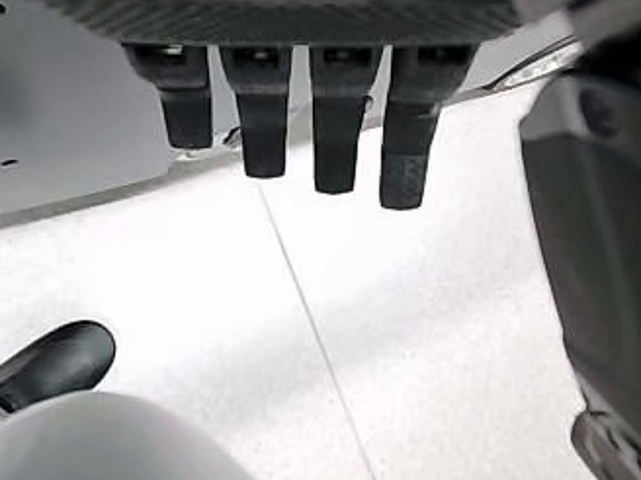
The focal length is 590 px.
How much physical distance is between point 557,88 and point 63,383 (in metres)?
0.516

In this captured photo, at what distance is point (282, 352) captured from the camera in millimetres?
644

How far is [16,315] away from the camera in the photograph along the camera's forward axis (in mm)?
542

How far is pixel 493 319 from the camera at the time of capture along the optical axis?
2.785ft

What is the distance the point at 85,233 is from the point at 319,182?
0.460 metres

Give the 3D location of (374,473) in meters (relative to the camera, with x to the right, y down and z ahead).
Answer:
(0.060, 0.262, 0.681)

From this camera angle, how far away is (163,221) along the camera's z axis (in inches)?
23.82

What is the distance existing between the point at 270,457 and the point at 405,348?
217 millimetres

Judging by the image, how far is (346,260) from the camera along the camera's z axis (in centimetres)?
70.1

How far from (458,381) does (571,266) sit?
74.0 cm

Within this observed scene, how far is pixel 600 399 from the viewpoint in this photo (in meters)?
0.086

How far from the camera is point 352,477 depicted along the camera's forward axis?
0.661 metres

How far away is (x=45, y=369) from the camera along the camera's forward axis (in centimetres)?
49.8

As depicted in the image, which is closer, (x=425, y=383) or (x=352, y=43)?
(x=352, y=43)

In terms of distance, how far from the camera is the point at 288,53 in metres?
0.123

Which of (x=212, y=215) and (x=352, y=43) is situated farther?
(x=212, y=215)

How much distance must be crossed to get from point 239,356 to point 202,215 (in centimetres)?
15.4

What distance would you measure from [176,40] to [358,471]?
0.651m

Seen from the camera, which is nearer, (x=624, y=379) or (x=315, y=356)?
(x=624, y=379)

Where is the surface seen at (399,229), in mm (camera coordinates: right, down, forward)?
(100, -17, 756)

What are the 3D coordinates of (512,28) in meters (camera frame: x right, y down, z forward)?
(0.025, -0.027, 0.076)
